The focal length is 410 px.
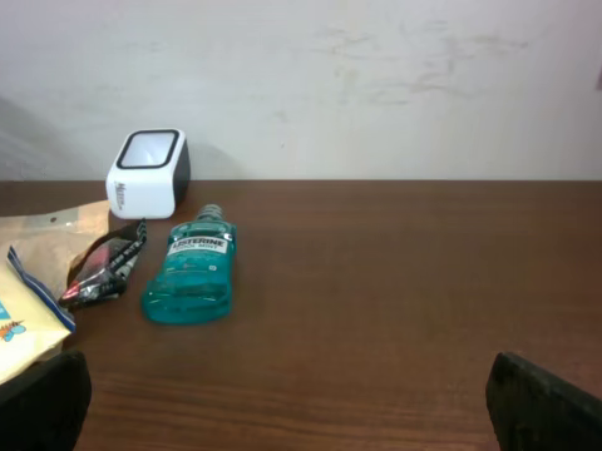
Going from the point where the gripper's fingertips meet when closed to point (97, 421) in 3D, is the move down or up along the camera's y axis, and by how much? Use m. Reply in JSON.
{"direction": "down", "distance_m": 0.101}

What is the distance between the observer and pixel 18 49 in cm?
57.6

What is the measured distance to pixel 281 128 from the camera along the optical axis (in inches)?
23.88

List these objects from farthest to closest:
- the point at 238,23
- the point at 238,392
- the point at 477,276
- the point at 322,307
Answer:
the point at 238,23 → the point at 477,276 → the point at 322,307 → the point at 238,392

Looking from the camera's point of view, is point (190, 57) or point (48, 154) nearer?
point (190, 57)

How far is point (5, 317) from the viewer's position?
0.964ft

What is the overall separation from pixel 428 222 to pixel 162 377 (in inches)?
13.84

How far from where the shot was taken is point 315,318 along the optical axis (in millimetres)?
359

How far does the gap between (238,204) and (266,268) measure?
0.166 meters

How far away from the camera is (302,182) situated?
0.629 m

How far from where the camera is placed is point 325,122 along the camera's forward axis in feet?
1.960

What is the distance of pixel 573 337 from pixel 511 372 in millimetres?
305

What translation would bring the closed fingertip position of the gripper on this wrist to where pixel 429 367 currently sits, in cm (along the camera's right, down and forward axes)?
(10.0, 7.2, 21.4)

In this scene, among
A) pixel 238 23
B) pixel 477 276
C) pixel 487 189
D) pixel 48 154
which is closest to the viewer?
pixel 477 276

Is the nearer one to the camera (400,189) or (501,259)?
(501,259)

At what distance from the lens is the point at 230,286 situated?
37.3 cm

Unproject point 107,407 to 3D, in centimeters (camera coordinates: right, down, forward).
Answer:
(-13.9, 13.1, 28.4)

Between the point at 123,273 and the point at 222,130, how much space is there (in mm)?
288

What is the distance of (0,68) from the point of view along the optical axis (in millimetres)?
591

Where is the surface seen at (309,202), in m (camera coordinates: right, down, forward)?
(0.011, -0.032, 0.565)

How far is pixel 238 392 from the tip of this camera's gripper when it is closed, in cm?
22.0

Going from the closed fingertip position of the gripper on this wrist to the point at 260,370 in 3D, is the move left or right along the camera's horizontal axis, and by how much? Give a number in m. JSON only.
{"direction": "left", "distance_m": 0.027}

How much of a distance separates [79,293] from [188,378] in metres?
0.133

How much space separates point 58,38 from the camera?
565mm

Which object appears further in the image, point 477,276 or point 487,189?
point 487,189

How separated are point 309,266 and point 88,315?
22.1 centimetres

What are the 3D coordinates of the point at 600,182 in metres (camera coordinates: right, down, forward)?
(0.426, -0.062, 0.593)
